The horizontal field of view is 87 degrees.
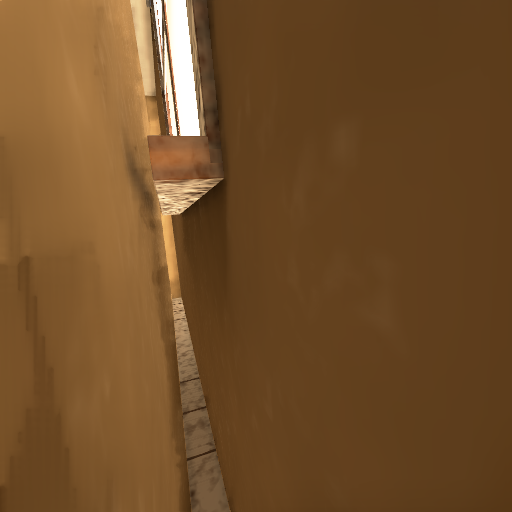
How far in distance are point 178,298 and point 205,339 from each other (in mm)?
2805

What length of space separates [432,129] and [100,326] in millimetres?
170

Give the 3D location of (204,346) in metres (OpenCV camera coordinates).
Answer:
(-0.213, 0.375, 1.110)

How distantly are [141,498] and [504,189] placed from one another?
26.0cm

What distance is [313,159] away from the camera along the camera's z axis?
0.166 meters

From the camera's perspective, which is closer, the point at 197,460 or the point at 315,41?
the point at 315,41

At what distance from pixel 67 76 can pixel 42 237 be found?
0.345 feet

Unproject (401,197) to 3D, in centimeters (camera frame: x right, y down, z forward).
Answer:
(5.9, -2.4, 10.8)

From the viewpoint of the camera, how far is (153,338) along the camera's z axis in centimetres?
41.0

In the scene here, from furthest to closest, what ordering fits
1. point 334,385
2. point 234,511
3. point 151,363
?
point 234,511 → point 151,363 → point 334,385

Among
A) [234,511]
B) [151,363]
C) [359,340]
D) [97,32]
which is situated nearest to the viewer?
[359,340]

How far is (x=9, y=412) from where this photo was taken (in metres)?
0.060

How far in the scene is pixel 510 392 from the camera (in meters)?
0.080

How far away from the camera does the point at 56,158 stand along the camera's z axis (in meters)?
0.109

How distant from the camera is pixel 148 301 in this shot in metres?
0.408

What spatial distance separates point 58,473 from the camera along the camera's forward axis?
0.257 feet

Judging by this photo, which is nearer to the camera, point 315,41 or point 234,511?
point 315,41

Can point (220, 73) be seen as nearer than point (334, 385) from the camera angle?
No

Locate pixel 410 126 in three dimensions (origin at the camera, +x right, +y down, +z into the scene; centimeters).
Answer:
(5.8, -4.9, 10.1)

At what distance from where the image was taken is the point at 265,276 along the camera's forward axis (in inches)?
10.93

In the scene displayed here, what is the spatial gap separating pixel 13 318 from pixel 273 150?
0.199m

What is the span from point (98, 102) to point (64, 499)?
0.812 feet

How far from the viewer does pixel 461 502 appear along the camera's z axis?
0.328ft
